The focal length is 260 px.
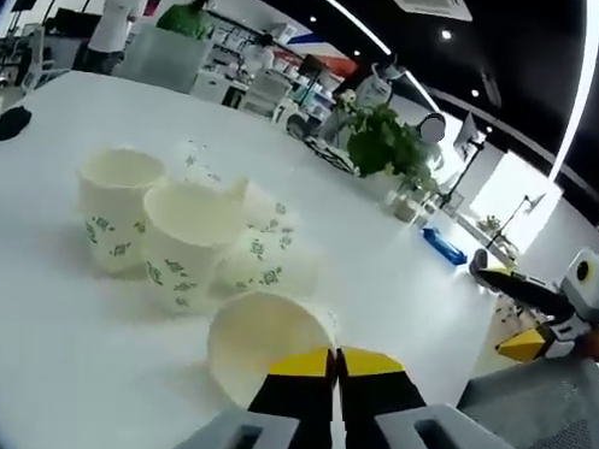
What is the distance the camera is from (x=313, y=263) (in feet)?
0.730

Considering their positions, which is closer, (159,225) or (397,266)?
(159,225)

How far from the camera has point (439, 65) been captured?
354.1 centimetres

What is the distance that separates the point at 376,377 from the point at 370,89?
1853mm

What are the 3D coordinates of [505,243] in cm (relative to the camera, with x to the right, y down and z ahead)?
(277.1, 25.7, 262.2)

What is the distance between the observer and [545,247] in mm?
3223

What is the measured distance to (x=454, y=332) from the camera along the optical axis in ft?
1.115

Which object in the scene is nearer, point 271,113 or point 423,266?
point 423,266

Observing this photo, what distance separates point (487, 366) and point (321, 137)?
244.1cm

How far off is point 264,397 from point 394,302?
32.2cm

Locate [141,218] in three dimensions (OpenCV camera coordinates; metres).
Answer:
(-0.112, -0.005, 0.155)

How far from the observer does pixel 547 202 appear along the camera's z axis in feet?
10.755

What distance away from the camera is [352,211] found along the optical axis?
1.987 feet

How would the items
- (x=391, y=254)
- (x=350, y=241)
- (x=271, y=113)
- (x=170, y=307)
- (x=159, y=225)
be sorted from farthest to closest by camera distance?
(x=271, y=113) > (x=391, y=254) > (x=350, y=241) > (x=170, y=307) > (x=159, y=225)

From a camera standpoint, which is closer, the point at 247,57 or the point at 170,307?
the point at 170,307

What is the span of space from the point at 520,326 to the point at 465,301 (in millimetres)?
3914

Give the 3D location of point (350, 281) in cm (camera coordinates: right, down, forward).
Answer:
(6.9, 7.8, 34.1)

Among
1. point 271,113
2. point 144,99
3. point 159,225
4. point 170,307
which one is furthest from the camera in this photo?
point 271,113

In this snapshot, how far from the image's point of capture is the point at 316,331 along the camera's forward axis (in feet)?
0.388

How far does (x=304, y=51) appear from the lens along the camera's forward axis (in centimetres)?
506.1

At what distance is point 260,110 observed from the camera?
2.827 meters

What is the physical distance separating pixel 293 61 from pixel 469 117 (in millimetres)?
4551

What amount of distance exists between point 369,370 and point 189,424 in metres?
0.125
